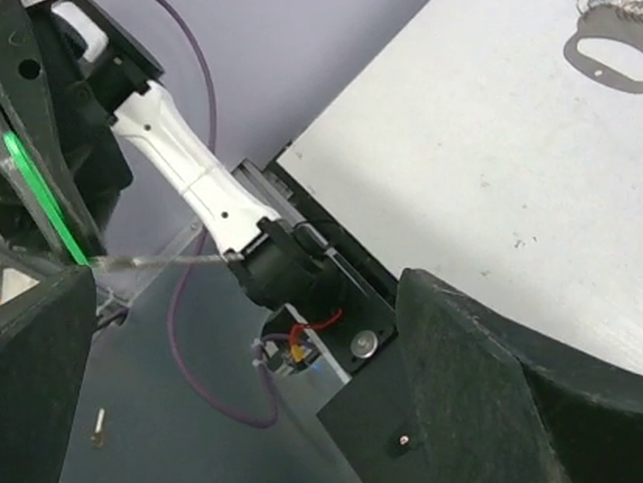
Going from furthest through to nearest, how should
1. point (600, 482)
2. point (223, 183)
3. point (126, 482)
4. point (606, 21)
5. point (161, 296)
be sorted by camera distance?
point (161, 296), point (126, 482), point (606, 21), point (223, 183), point (600, 482)

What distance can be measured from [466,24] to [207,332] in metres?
0.520

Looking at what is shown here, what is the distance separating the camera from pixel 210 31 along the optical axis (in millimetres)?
760

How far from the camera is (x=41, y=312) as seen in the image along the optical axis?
10.8 cm

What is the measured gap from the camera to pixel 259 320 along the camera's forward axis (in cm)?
74.9

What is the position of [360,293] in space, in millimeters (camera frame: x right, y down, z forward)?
(41, 56, 683)

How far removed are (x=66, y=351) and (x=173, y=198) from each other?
0.773m

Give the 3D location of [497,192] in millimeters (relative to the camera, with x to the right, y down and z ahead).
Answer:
(183, -52, 664)

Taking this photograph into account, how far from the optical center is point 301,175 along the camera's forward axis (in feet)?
2.740

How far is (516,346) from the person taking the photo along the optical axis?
0.324 ft

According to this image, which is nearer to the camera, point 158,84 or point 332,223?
point 158,84

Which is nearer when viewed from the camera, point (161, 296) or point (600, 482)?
point (600, 482)

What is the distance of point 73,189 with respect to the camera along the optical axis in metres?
0.192

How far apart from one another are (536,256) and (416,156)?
199 millimetres

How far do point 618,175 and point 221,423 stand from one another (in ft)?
1.604

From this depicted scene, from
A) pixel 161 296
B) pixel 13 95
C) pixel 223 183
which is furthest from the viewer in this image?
pixel 161 296

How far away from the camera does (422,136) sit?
2.476 ft

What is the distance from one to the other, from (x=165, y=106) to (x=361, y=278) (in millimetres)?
286

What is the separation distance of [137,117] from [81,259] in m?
0.436

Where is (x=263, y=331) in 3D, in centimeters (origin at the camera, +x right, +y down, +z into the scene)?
(-6.9, 10.6, 73.3)

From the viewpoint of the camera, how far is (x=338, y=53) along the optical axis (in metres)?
0.882

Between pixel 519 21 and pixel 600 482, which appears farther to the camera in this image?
pixel 519 21

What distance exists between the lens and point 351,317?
0.676 metres
